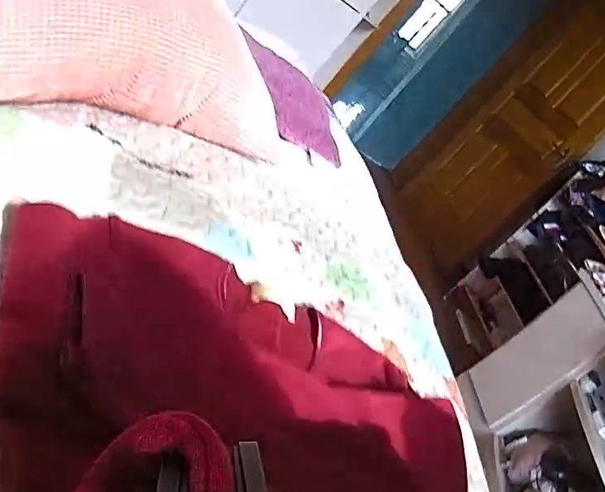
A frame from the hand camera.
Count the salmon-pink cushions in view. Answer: One salmon-pink cushion
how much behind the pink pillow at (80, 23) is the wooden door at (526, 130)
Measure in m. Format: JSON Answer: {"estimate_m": 2.32}
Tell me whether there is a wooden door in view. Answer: Yes, there is a wooden door at the upper right.
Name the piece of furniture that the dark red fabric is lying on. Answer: A bed with a patterned cover
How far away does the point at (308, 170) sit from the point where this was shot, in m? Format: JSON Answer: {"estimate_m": 0.78}
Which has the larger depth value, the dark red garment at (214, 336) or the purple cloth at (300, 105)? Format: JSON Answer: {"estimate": "purple cloth"}
